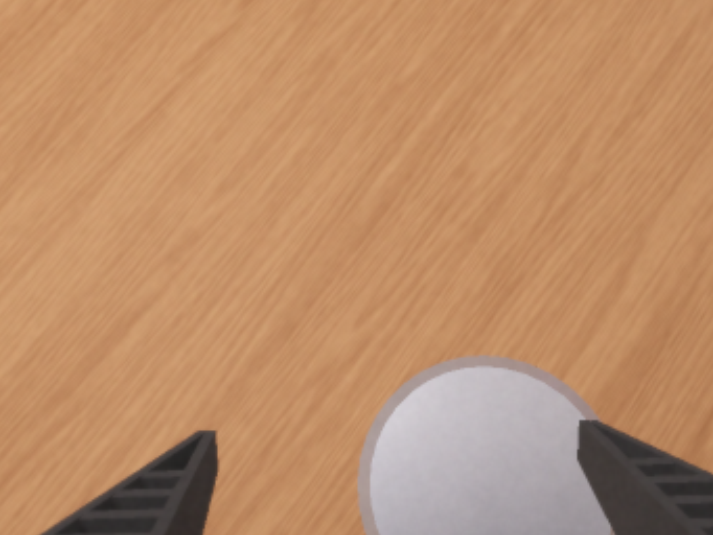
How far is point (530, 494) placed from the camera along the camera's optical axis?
20.2 cm

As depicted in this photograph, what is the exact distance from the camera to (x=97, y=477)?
33.0 cm

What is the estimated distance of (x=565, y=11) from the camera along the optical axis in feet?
1.218

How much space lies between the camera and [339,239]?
35.0 cm

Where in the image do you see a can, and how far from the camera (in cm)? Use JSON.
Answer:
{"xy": [484, 496], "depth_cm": 20.3}

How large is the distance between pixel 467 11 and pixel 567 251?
0.141 m

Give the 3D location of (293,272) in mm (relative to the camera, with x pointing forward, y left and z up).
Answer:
(348, 30, -2)

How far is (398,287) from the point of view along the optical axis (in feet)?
1.111

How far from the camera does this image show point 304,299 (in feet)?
1.125

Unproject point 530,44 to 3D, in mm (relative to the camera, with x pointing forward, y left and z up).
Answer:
(368, -88, 114)

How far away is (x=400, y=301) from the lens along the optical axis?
0.336m

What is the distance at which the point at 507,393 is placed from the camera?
0.210 metres
